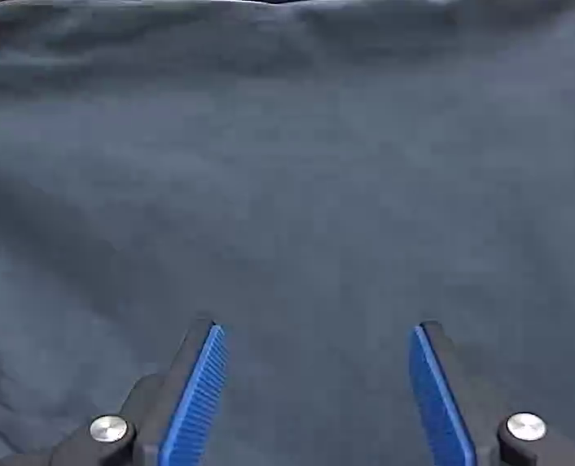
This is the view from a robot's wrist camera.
**Find the depth of the shorts at pixel [274, 165].**
About 7.6 inches from the camera.

**Find the depth of point [229, 37].**
About 8.1 inches from the camera.

**Find the depth of point [32, 409].**
About 7.3 inches from the camera.

**Find the depth of point [305, 18].**
About 7.7 inches from the camera.

**Find the depth of point [471, 354].**
About 6.1 inches from the camera.

**Find the depth of point [407, 131].**
About 7.2 inches from the camera.

**Where along the depth axis is point [225, 456], counting from the camera?**
6.4 inches from the camera.

**In this picture, how far from the camera is point [392, 176]?**
Close to 7.1 inches.

